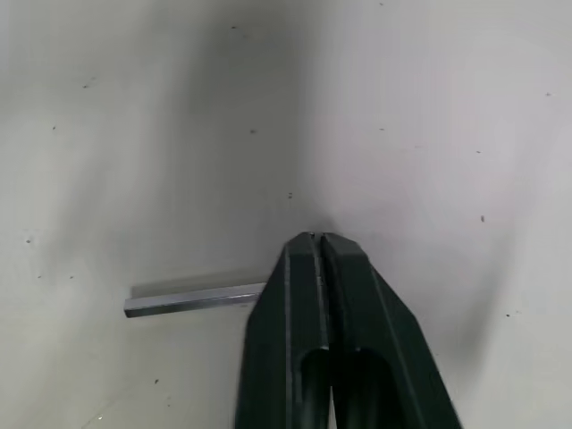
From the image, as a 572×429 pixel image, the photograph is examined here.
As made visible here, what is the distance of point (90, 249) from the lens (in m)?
0.10

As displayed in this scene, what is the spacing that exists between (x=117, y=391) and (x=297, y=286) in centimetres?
6.7

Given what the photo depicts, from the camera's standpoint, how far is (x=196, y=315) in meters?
0.10

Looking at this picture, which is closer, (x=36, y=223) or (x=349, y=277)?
(x=349, y=277)

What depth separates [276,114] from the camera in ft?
0.34

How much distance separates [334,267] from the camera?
7.4 cm

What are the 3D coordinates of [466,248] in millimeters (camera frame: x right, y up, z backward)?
(53, -10, -101)

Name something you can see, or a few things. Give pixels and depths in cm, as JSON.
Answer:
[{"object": "loose hex key", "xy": [192, 299], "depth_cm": 9.7}]

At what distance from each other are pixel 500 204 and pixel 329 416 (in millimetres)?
78

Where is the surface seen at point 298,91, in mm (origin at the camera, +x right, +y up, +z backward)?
(4, 37, -105)

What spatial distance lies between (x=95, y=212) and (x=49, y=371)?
0.153 feet

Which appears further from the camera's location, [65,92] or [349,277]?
[65,92]

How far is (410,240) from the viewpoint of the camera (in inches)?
4.00

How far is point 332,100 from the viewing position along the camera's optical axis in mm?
105

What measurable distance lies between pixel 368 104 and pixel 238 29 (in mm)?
46

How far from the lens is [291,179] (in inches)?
4.09

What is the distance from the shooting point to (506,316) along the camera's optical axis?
0.327 feet
